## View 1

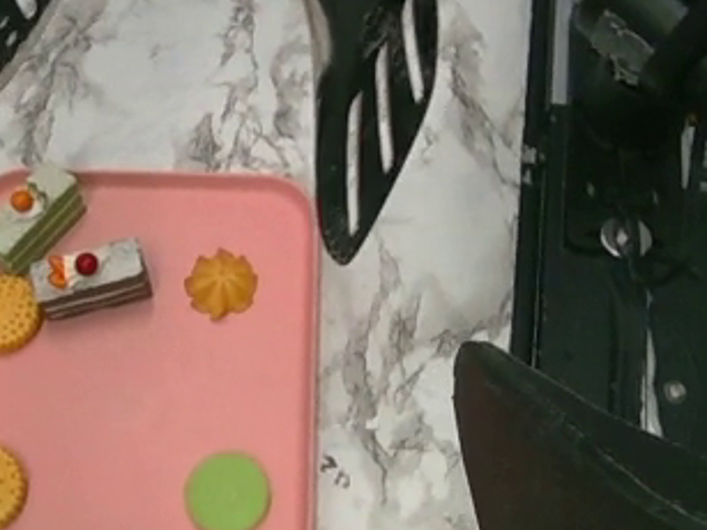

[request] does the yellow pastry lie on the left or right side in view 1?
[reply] left
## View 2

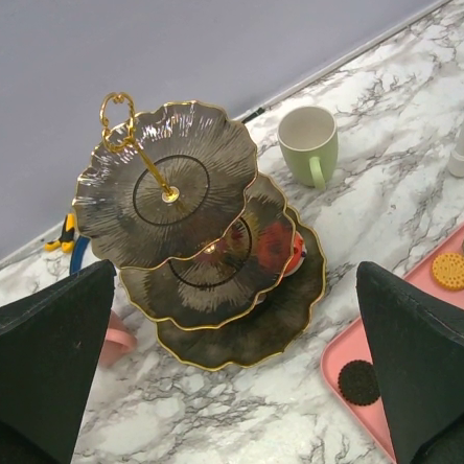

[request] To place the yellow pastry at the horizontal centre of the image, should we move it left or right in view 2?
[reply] left
